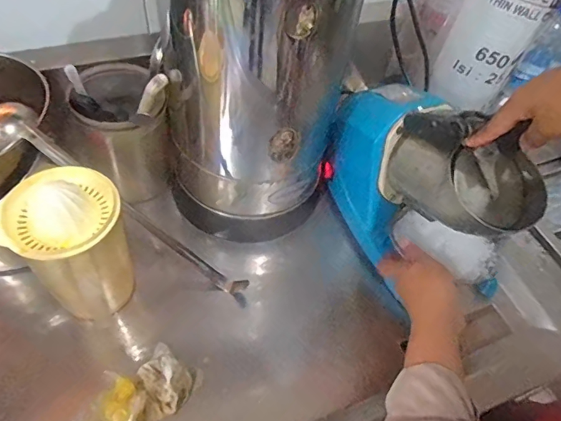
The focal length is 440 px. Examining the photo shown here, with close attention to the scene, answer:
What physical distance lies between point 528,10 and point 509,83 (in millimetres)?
275

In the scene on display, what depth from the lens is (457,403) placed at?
1.284 ft

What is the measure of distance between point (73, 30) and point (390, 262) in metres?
0.527

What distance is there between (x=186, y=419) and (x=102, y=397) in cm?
19.3

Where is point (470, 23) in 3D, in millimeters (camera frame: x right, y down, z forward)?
(280, -276, 658)

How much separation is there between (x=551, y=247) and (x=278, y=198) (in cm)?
43.2

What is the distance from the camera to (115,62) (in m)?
0.619

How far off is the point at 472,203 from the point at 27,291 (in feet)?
1.959

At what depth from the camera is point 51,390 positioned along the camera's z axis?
1.860ft

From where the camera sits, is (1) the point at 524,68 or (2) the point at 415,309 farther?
(1) the point at 524,68

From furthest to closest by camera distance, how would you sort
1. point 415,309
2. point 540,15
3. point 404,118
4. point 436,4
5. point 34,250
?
point 436,4
point 540,15
point 404,118
point 415,309
point 34,250

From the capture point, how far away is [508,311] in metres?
0.617

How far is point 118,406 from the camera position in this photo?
47.4 centimetres

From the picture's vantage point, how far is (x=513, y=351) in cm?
59.3

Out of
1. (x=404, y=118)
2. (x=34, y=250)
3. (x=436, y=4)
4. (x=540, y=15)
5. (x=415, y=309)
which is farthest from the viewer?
(x=436, y=4)

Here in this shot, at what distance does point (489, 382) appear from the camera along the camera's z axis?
1.884 ft

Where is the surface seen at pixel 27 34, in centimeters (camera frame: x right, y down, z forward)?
(-33.3, -23.2, 57.7)

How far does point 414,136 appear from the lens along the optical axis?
1.760ft

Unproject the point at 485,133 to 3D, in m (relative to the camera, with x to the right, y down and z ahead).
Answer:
(0.209, -0.079, 0.456)

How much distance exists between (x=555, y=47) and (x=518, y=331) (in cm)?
55.3

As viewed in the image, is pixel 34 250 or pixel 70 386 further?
pixel 70 386

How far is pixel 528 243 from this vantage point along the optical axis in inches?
26.74
